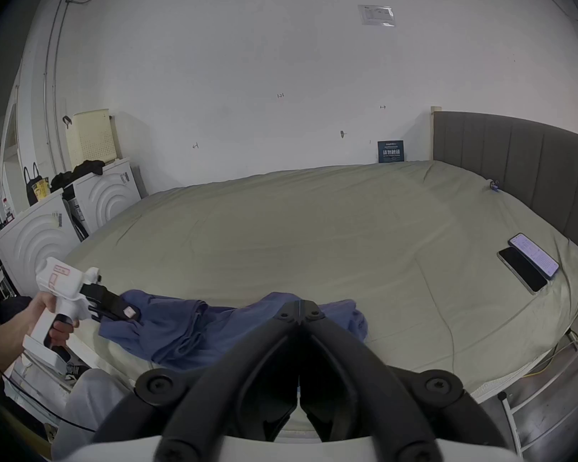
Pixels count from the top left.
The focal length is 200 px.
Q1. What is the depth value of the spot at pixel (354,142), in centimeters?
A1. 112.7 centimeters.

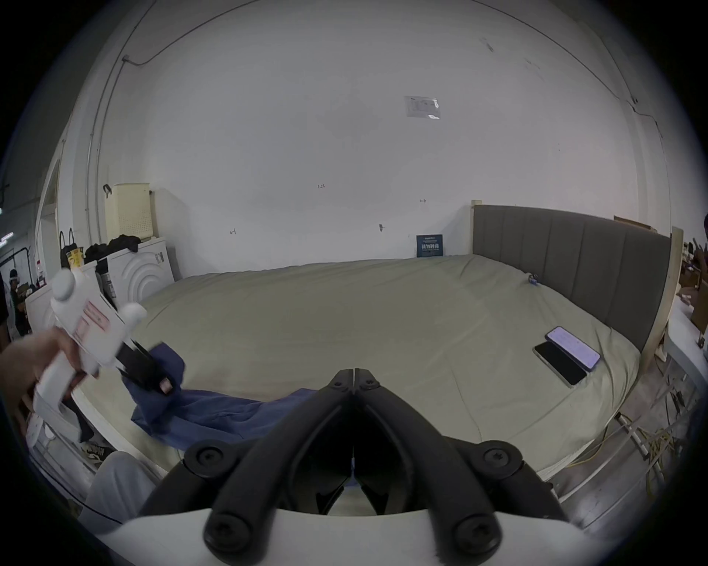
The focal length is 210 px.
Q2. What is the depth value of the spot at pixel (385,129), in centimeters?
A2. 104.0 centimeters.

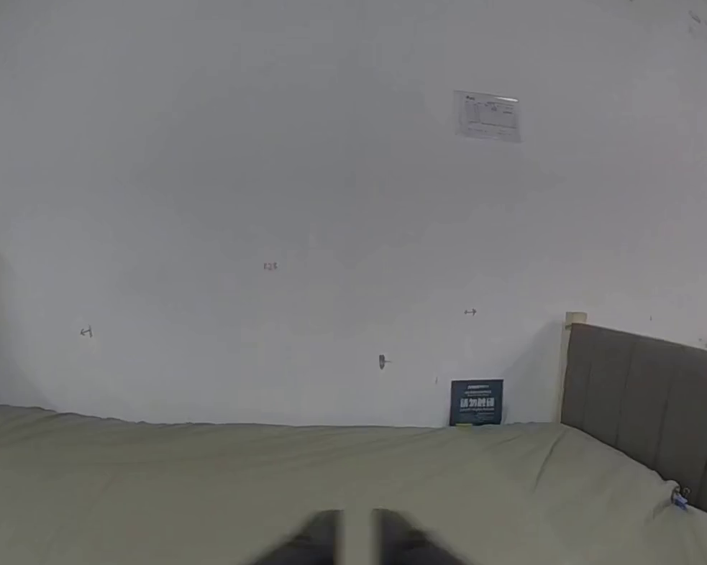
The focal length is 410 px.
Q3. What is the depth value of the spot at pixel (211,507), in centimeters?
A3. 63.6 centimeters.

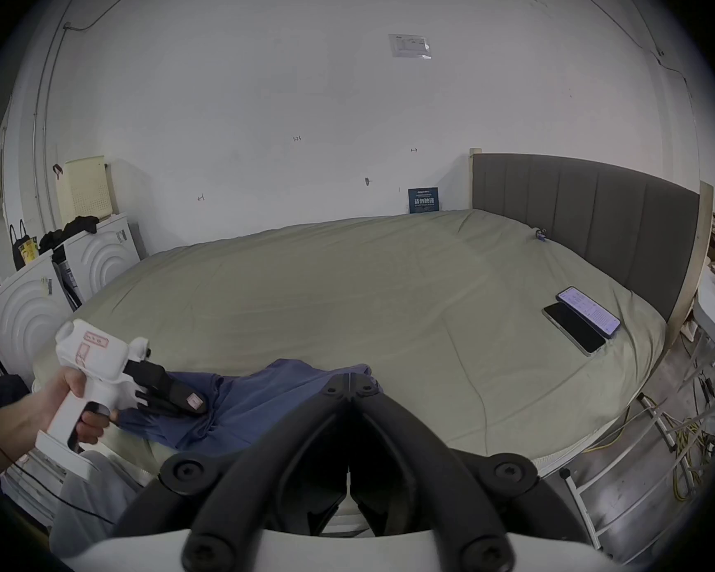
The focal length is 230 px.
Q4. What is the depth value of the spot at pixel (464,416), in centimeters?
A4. 24.4 centimeters.

